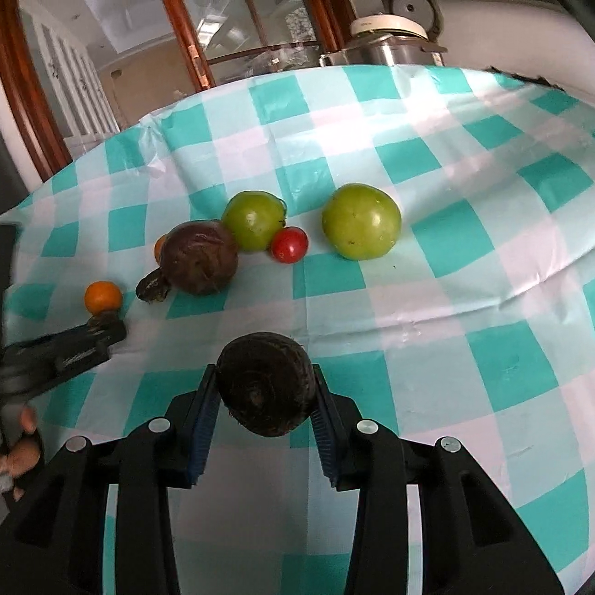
<question>Which object would measure longer with a ruler, the smooth red fruit at (289, 244) or the green fruit at (361, 219)?</question>
<answer>The green fruit</answer>
<question>The orange at (101, 296) is the destination. Which way should the green fruit at (361, 219) be pushed: left or right?</question>
<answer>Left</answer>
<question>Which side of the smooth red fruit at (289, 244) is the orange at (101, 296) on in the image, left or right?</question>
<answer>Left</answer>
